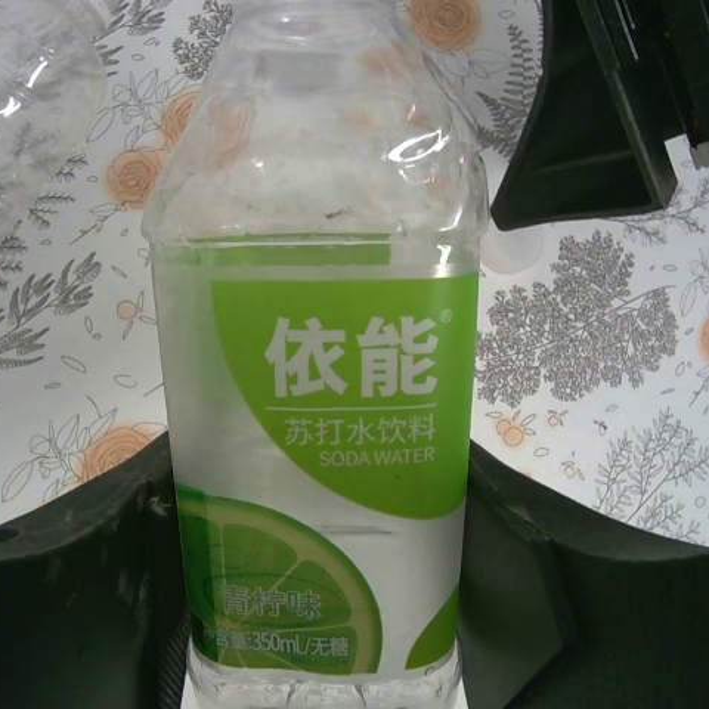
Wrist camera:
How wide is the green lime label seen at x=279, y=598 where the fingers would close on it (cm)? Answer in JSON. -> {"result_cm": 3.2}
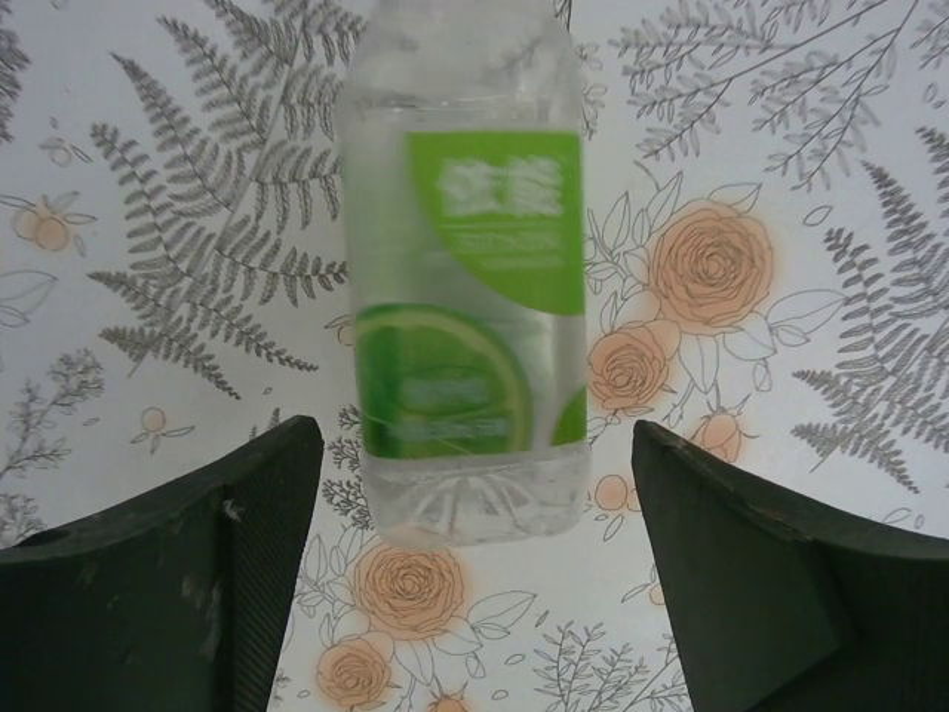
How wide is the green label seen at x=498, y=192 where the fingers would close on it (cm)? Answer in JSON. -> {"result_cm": 3.5}
